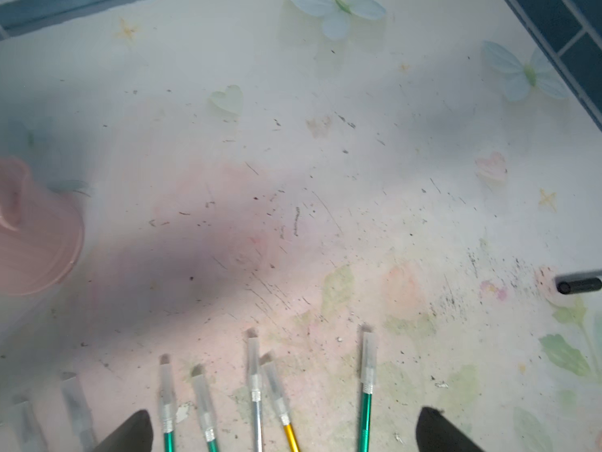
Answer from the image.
* **the protective caps @ column 166, row 390 forward separation from the jaw tips along the gripper's axis:** 8.9 centimetres.
* **required lateral move for the protective caps @ column 166, row 390:** Left.
